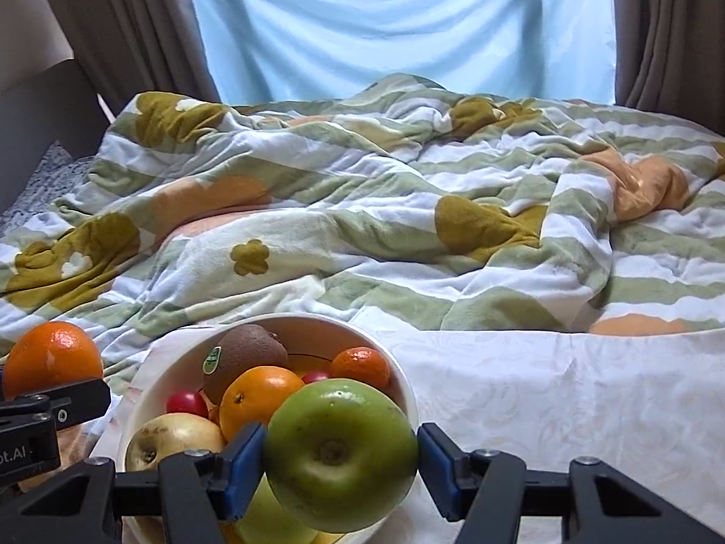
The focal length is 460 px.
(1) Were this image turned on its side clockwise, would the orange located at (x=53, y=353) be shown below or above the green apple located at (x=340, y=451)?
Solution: Above.
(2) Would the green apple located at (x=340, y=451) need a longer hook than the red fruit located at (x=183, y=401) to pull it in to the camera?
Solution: No.
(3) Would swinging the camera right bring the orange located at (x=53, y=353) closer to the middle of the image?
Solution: No.
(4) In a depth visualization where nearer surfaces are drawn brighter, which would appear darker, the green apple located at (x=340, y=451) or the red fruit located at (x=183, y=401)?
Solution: The red fruit.
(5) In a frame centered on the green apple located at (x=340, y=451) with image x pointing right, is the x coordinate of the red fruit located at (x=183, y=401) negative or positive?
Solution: Negative.
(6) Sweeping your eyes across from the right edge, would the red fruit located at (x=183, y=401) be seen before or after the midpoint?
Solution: After.
